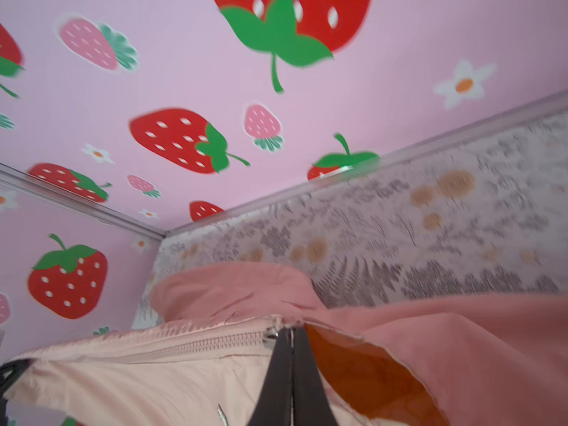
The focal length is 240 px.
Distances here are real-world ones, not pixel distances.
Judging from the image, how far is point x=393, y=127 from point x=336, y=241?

19 cm

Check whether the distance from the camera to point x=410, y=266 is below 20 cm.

no

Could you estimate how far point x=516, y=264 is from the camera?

23 cm

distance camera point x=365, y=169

41 cm

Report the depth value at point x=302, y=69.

31 cm

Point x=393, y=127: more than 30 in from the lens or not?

no

